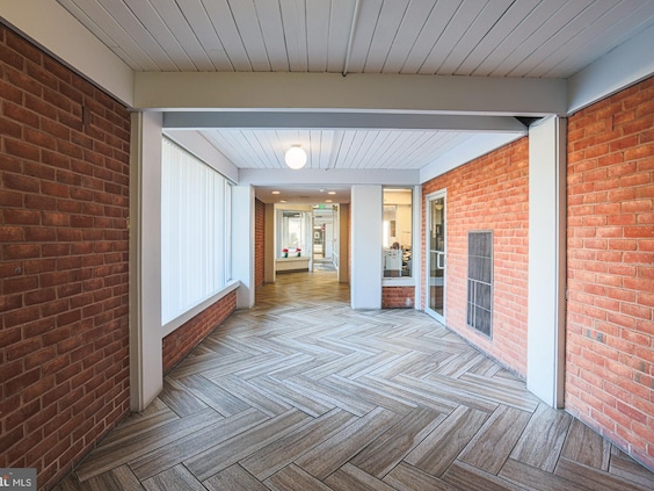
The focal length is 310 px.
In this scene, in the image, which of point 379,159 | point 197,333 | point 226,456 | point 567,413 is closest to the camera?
point 226,456

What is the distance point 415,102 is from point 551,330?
2004 millimetres

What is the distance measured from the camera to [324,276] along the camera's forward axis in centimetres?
1034

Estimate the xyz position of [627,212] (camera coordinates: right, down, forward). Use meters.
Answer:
(1.84, -0.20, 1.89)

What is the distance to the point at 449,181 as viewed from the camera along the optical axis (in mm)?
4503

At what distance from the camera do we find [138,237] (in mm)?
2280

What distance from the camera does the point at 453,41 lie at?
183 cm

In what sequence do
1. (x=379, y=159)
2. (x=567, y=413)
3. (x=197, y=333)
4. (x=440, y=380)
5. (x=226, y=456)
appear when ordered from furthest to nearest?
(x=379, y=159) → (x=197, y=333) → (x=440, y=380) → (x=567, y=413) → (x=226, y=456)

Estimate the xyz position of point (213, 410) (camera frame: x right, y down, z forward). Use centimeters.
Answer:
(-87, 126, 238)

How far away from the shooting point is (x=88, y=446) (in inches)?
73.9

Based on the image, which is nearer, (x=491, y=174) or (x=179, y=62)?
(x=179, y=62)

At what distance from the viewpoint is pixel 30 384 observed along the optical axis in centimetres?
149

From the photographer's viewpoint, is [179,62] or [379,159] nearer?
[179,62]

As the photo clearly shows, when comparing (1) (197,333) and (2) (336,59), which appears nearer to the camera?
(2) (336,59)

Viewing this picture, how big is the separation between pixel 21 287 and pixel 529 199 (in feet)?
11.3

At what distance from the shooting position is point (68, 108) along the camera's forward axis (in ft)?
5.62

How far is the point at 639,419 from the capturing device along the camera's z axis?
1.82m

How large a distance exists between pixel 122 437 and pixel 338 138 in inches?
131

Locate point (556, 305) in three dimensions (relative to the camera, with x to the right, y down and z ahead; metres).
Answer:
(1.73, 0.46, 2.35)

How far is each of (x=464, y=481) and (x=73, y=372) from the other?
2.27 metres

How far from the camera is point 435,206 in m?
5.15

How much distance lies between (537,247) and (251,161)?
4.04 metres

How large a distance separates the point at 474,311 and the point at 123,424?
3685 millimetres
